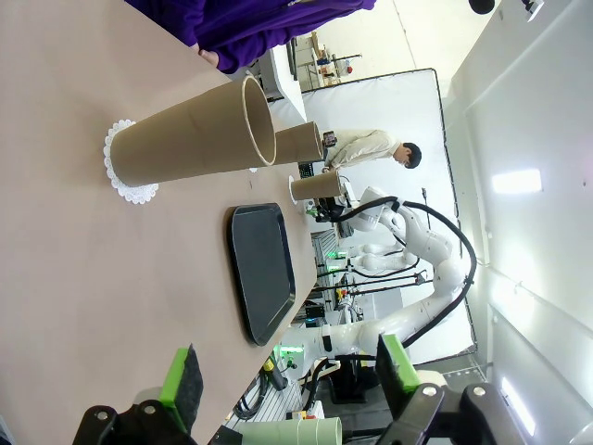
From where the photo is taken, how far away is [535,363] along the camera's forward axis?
2391 millimetres

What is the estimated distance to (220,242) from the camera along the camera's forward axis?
532 mm

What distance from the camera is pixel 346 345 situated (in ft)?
3.516

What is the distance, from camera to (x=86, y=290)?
0.253 metres

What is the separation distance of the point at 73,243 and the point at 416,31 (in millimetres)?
5664

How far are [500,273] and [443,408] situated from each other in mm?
3926

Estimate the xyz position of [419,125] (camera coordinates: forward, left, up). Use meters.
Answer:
(3.439, -1.428, 1.155)

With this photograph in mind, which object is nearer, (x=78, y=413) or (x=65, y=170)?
(x=78, y=413)

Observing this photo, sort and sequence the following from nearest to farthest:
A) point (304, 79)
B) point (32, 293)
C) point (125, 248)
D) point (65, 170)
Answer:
1. point (32, 293)
2. point (65, 170)
3. point (125, 248)
4. point (304, 79)

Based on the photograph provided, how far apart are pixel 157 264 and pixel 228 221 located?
22.3 cm

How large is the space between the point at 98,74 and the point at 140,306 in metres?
0.250

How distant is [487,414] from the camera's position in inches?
2.83

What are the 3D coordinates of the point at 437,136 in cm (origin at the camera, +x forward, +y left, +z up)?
(344.0, -165.0, 104.2)

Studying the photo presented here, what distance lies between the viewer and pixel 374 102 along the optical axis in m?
3.444

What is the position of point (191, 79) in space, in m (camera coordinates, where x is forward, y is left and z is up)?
(0.499, 0.164, 0.247)

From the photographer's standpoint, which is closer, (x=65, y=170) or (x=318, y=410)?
(x=65, y=170)

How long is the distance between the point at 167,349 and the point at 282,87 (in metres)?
1.233

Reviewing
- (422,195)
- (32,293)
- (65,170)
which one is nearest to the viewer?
(32,293)

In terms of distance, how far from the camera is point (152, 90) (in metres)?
0.388

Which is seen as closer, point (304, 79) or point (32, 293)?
point (32, 293)

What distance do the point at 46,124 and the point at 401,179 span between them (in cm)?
362.8

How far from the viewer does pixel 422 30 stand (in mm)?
4401

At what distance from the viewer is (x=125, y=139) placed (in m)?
0.298
